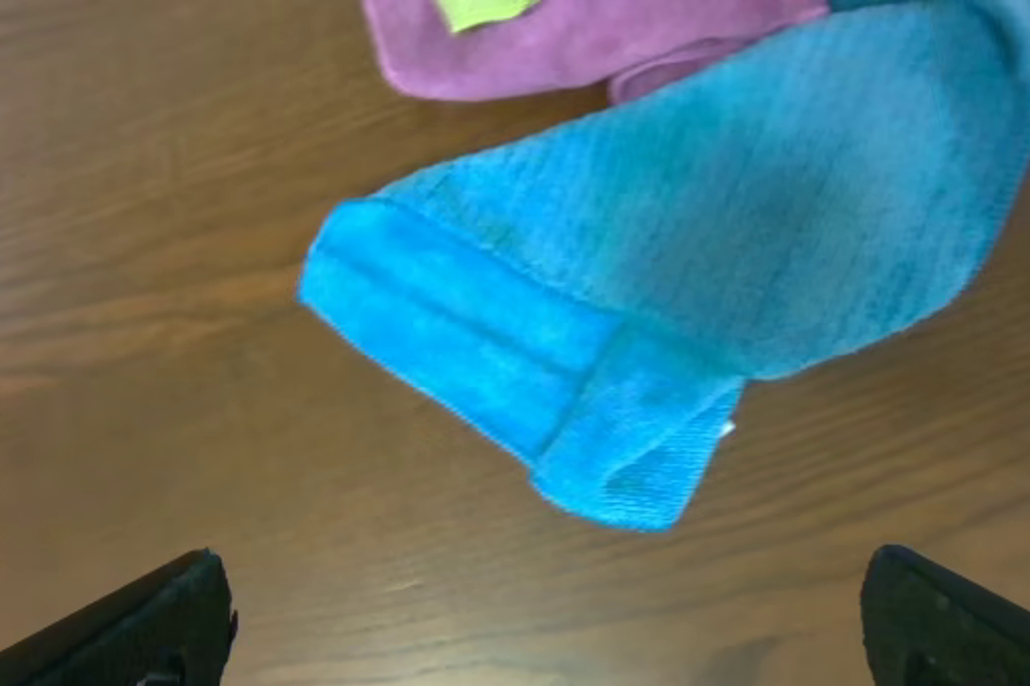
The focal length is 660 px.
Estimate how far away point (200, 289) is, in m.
0.31
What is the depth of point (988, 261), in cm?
24.8
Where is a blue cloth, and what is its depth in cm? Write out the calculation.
Position in the image: (648, 259)
Edges: (428, 394), (1026, 164)
Size in pixels = √((1026 − 428)² + (394 − 164)²) = 641 px
Actual size ≈ 24.3 cm
Depth = focal length × actual size ÷ size in pixels = 660 × 24.3 ÷ 641 = 25.0 cm
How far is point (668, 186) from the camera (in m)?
0.26
